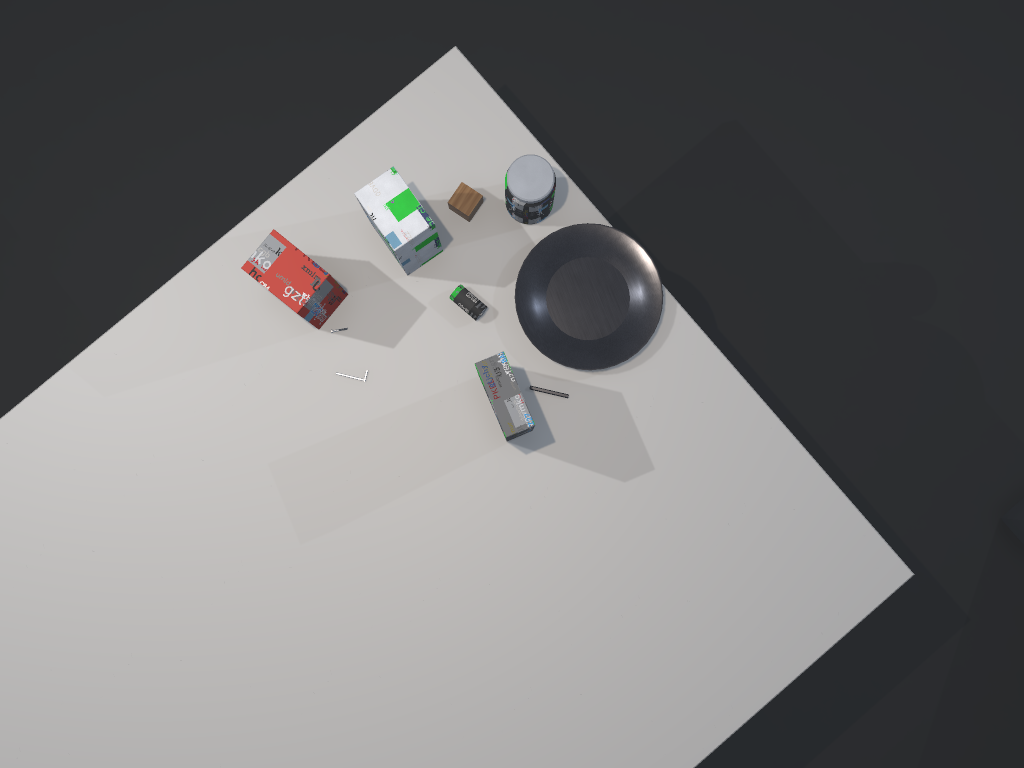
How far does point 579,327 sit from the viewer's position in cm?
152.2

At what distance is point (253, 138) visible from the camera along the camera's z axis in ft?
7.651

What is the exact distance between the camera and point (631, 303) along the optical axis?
152.4 centimetres

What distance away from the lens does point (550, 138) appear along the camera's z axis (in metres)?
2.331

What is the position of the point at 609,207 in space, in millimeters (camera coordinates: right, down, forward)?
(211, -383, 2319)

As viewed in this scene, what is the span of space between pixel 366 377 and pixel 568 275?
0.322m

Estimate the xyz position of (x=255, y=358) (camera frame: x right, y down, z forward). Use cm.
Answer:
(-36.5, -3.6, 152.3)

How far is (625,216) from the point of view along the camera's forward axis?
2317 millimetres

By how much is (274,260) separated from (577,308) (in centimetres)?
42.9

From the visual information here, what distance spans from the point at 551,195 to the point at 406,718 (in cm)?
74.5

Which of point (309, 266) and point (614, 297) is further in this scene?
point (614, 297)

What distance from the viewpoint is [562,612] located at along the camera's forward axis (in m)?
1.493

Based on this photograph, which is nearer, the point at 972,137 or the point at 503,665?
the point at 503,665

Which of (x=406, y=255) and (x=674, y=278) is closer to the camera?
(x=406, y=255)

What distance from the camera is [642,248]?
4.962 feet

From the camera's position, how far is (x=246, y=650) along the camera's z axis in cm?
148.9

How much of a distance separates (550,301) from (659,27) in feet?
3.593
